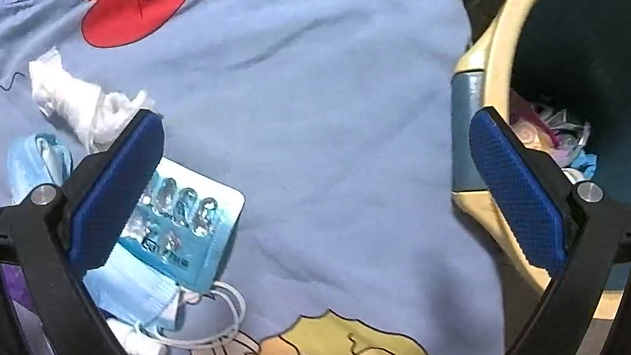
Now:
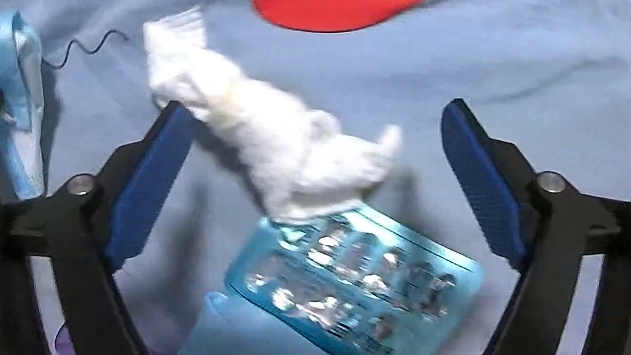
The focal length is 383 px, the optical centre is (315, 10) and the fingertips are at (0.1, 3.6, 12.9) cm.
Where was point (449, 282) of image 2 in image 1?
[211, 203]
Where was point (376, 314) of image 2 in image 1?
[167, 230]
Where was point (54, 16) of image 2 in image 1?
out of view
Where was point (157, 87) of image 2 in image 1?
[35, 98]
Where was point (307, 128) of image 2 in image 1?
[107, 104]
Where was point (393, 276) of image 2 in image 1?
[172, 199]
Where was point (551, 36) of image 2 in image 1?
[280, 9]
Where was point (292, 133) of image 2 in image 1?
[88, 106]
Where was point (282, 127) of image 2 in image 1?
[82, 103]
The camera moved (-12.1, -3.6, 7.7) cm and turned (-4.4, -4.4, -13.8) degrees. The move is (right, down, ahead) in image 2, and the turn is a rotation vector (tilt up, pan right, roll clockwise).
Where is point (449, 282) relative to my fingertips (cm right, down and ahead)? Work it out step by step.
Same point in image 1: (211, 203)
Lens distortion: too large to triangulate
Depth ≈ 12.3 cm
Right of the camera ≈ 5.6 cm
Down from the camera ≈ 11.4 cm
From the fingertips = (right, down, depth) - fingertips = (5.6, 11.4, 12.3) - (0.1, 3.6, 12.9) = (5.5, 7.8, -0.6) cm
Would the fingertips close on that exact spot? no
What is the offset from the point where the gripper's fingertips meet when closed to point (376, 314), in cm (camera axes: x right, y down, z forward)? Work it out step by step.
Same point in image 1: (167, 230)
Lens distortion: too large to triangulate
Depth ≈ 11.8 cm
Right of the camera ≈ 2.5 cm
Down from the camera ≈ 12.4 cm
From the fingertips = (right, down, depth) - fingertips = (2.5, 12.4, 11.8) - (0.1, 3.6, 12.9) = (2.4, 8.8, -1.1) cm
Would the fingertips close on that exact spot? no
